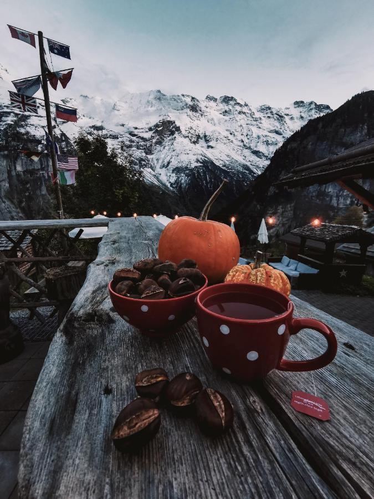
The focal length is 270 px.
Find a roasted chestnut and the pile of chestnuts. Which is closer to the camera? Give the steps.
Roasted chestnut: at (136, 424), depth ≈ 19.1 cm
Pile of chestnuts: at (173, 400), depth ≈ 21.6 cm
Compare the depths: 19.1 < 21.6
Answer: roasted chestnut
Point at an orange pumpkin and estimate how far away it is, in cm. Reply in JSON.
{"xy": [201, 243], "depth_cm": 46.2}
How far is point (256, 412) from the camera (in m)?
0.224
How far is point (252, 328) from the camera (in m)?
0.219
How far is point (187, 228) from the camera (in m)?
0.472
